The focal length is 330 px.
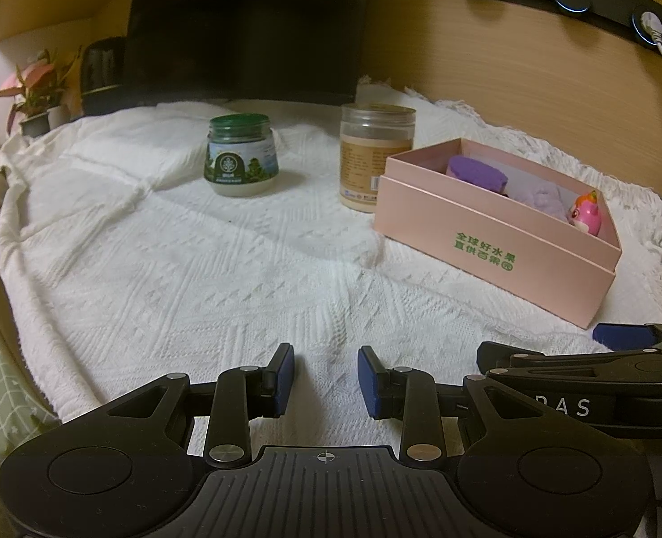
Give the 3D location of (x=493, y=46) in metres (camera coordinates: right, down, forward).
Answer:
(0.242, -0.334, 0.377)

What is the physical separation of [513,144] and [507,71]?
116 mm

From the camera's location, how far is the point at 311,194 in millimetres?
358

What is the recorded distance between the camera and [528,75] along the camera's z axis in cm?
36.8

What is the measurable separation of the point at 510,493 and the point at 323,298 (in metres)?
0.172

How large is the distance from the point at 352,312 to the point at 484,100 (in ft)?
1.400

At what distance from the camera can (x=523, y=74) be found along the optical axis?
0.372m

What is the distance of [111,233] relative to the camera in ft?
0.862

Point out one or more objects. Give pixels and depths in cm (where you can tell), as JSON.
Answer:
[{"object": "green-lidded jar", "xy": [240, 155], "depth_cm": 31.7}, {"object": "potted plant", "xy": [35, 91]}]

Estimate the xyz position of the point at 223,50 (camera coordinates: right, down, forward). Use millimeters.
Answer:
(-190, -392, 484)

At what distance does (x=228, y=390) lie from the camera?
8.5cm

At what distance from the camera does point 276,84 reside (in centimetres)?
45.9

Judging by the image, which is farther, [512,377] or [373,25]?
[373,25]

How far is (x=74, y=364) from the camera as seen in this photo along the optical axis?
136mm

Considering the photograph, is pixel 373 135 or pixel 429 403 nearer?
pixel 429 403

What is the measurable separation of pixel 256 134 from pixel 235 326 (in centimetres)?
21.8

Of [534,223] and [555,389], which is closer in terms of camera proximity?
[555,389]

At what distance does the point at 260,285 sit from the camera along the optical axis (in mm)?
220
